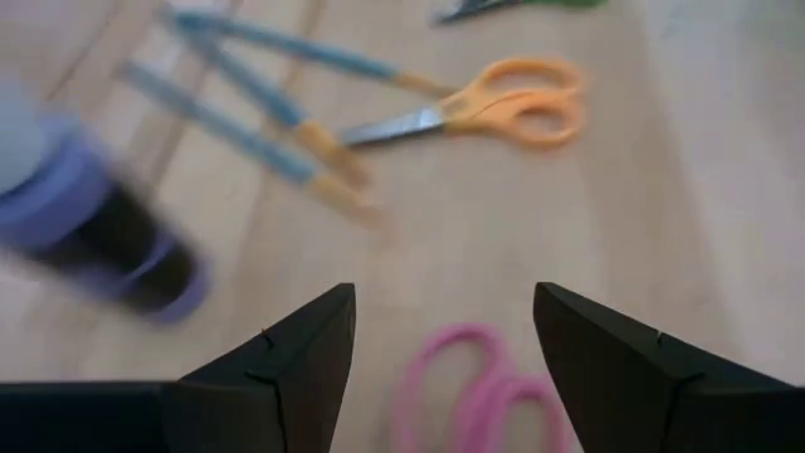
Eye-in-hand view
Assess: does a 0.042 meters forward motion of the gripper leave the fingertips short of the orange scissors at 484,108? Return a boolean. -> True
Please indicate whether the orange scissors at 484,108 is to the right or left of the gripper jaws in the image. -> Right.
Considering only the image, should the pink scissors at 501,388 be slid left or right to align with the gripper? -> Left.
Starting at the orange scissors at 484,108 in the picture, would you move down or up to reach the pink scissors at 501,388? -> Down.
